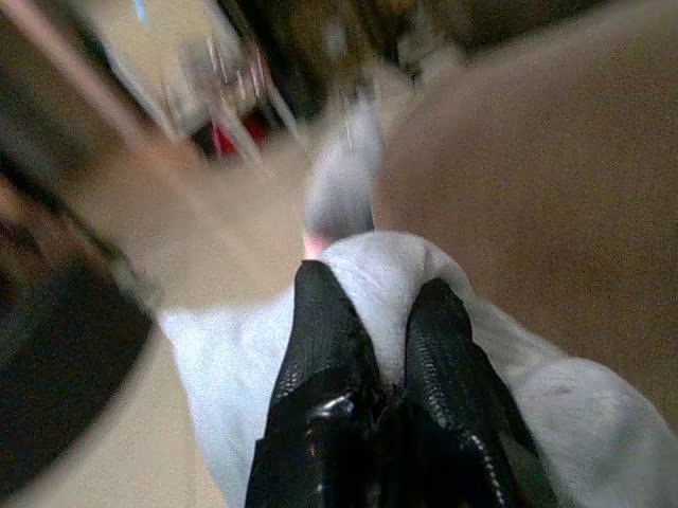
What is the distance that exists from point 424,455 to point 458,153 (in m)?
0.373

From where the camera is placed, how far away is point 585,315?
23.6 cm

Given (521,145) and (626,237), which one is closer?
(626,237)

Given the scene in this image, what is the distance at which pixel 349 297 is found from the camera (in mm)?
74

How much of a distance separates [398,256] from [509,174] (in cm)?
28.8

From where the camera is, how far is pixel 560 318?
0.802ft

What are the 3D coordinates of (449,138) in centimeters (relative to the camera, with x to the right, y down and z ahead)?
(11.1, -11.3, 43.1)

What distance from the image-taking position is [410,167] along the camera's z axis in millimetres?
446

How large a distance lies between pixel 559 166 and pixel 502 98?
0.154m

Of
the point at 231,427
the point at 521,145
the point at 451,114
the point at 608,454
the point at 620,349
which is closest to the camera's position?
the point at 608,454

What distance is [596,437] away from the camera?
6.6cm

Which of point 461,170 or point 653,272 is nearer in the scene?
point 653,272

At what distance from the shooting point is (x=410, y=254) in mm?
87

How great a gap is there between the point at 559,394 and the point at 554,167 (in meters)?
0.286

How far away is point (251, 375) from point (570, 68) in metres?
0.457

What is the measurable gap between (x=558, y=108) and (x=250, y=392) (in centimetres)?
37.5

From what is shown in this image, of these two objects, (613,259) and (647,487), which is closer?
(647,487)

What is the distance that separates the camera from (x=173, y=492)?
84.6cm

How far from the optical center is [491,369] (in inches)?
2.60

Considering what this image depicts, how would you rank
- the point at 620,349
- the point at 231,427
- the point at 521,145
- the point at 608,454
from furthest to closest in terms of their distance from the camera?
the point at 521,145 → the point at 620,349 → the point at 231,427 → the point at 608,454

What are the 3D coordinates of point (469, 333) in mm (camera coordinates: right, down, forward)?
(22, 14, 72)

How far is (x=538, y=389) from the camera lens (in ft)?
0.239

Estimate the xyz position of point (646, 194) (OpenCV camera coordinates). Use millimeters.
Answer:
(188, -34, 262)
